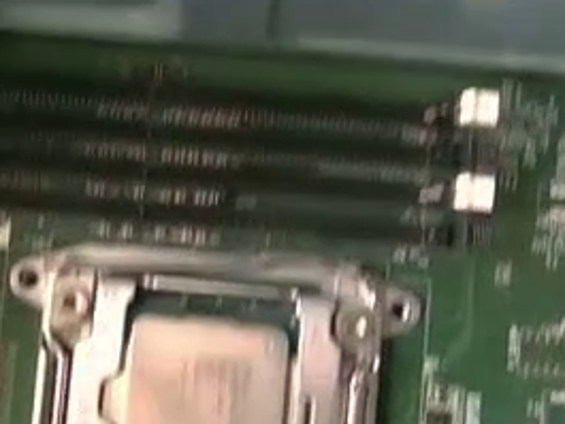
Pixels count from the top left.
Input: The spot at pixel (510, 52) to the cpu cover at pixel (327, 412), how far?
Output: around 0.099 m
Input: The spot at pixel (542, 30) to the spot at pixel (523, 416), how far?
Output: around 0.094 m
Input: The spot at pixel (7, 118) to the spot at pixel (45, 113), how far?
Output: around 0.010 m
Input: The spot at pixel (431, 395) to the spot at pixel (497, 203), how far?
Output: around 0.051 m
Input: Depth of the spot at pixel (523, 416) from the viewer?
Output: around 0.215 m
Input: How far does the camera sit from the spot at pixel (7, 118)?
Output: around 0.213 m
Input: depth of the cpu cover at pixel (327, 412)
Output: around 0.205 m
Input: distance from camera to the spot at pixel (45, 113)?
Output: around 0.214 m
